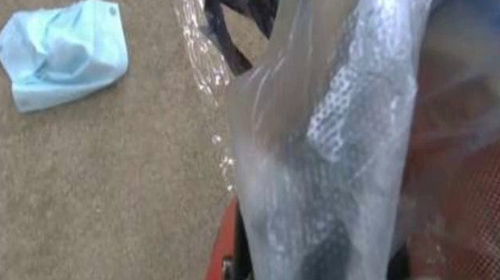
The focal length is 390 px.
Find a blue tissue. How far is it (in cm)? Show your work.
Position in the image: (64, 53)
Endpoints: (2, 66), (125, 40)
Span in the image = sqrt((125 - 2)^2 + (66 - 40)^2) = 126 px
True span: about 12.2 cm
Distance = focal length * true span / span in the image = 390 * 12.2 / 126 = 37.8 cm
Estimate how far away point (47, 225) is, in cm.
35.8
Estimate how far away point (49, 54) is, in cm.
36.2
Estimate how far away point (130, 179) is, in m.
0.378
